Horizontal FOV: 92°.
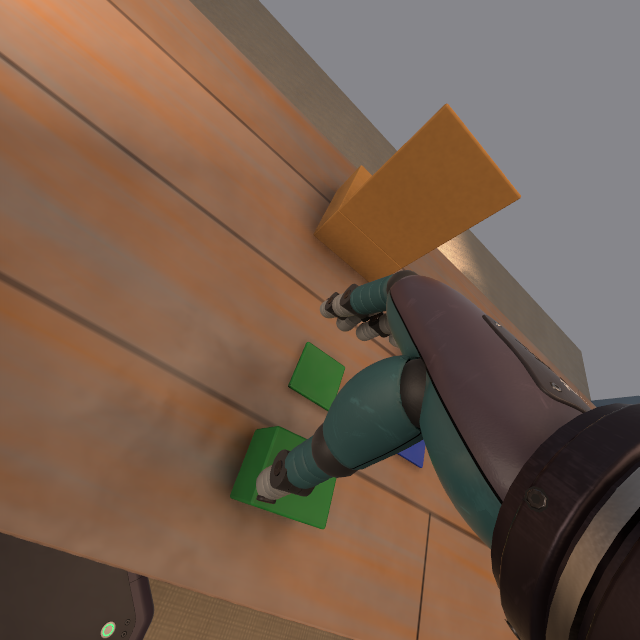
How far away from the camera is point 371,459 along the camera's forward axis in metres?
0.107

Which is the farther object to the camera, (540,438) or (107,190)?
(107,190)

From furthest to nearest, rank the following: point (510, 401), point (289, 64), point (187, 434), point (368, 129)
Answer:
point (368, 129), point (289, 64), point (187, 434), point (510, 401)

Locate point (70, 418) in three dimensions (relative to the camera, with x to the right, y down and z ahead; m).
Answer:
(-0.150, 0.059, 0.184)

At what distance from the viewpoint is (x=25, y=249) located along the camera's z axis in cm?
19.9

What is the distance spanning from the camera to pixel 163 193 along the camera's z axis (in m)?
0.268

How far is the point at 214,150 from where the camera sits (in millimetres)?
316

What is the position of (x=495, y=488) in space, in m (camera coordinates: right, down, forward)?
(0.037, 0.036, 0.065)

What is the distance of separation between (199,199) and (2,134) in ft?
0.431

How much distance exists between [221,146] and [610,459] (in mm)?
374

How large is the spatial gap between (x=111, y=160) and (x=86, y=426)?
8.15 inches

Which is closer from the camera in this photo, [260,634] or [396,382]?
[396,382]

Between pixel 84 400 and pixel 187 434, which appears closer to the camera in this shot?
pixel 84 400

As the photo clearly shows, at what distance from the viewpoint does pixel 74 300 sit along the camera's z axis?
0.205 metres

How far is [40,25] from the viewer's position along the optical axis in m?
0.255

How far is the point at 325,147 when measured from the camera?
433 millimetres

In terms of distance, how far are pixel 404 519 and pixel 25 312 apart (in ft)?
1.141

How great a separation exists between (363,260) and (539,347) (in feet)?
9.789

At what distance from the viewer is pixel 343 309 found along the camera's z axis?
18.9 centimetres

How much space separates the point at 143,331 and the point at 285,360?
117mm

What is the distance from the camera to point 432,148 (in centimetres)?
24.8

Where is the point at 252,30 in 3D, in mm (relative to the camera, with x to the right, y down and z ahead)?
(-392, -1683, 1787)

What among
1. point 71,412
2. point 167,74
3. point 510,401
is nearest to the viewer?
point 510,401
